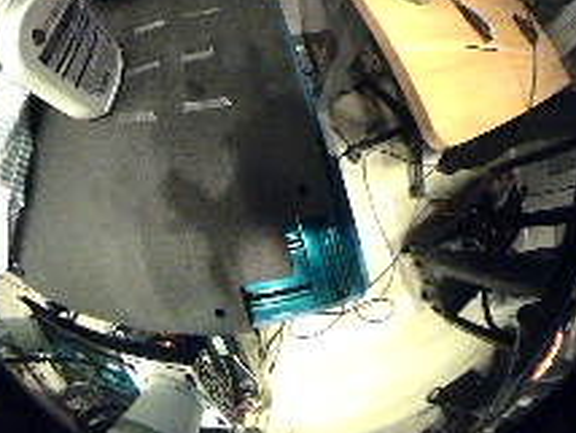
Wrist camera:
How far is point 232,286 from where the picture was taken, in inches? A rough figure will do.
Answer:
7
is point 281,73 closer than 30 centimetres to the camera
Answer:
yes
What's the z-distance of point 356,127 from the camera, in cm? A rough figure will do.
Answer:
95
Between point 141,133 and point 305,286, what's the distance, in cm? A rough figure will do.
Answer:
21
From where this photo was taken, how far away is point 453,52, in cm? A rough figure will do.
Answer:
18
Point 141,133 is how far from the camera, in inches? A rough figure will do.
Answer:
6
